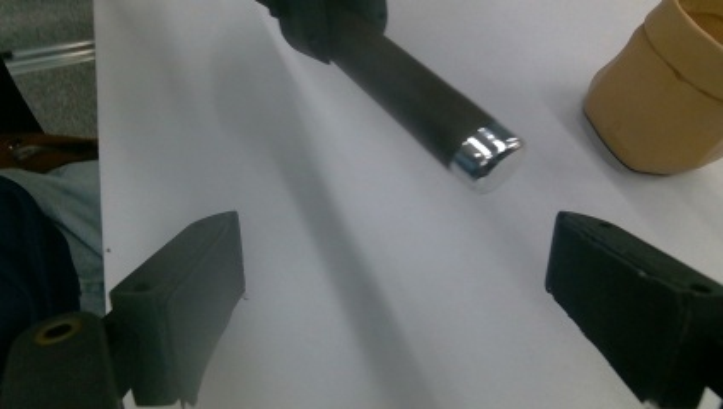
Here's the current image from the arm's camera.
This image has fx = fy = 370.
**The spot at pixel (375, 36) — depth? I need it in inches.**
4.9 in

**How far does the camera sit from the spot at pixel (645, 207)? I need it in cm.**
21.9 cm

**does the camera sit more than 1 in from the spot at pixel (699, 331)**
Yes

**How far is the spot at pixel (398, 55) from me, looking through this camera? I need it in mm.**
118 mm

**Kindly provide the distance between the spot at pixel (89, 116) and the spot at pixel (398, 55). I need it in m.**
1.158 m

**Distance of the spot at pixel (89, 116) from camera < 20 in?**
No

